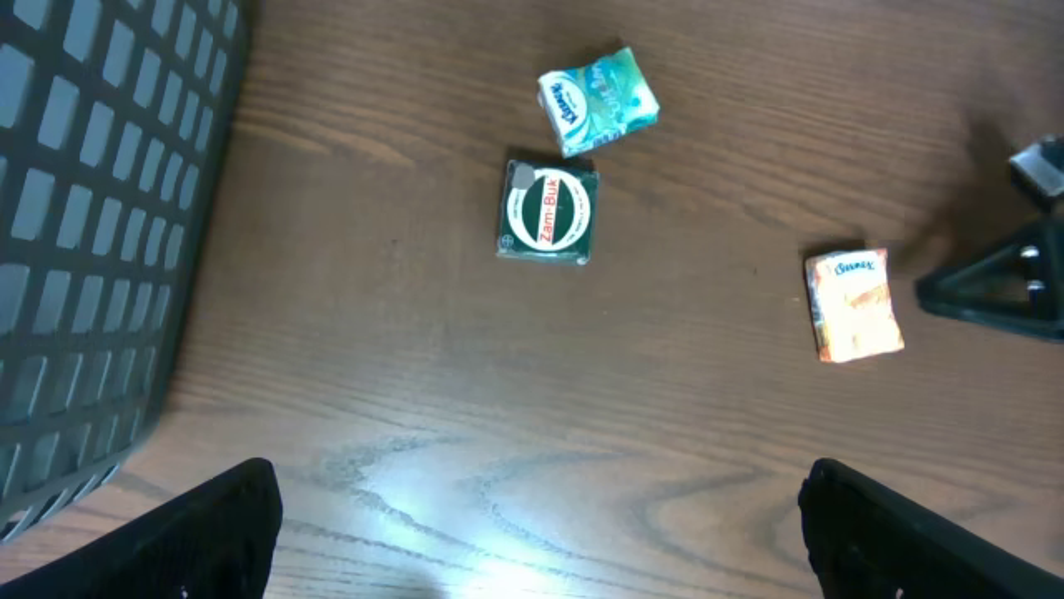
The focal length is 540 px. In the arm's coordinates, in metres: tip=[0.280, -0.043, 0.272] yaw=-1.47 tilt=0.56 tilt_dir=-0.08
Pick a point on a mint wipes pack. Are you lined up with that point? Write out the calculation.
Mint wipes pack: at (596, 99)
Going straight down, the gripper lands at: (488, 387)
Gap right in the image ≈ 0.065 m
Gap up in the image ≈ 0.192 m
Image right, in the arm's axes = (cos(yaw), sin(yaw)) = (cos(-1.47), sin(-1.47)) = (0.101, -0.995)
Image up, in the arm's axes = (-sin(yaw), cos(yaw)) = (0.995, 0.101)
Move = gap right * image right + gap up * image up = 0.065 * (0.101, -0.995) + 0.192 * (0.995, 0.101) = (0.198, -0.045) m
New position = tip + move = (0.280, -0.043) + (0.198, -0.045) = (0.478, -0.088) m
Distance to move = sqrt(0.198^2 + (-0.045)^2) = 0.203 m
Lined up (within 0.02 m)? 0.203 >= 0.02, so no
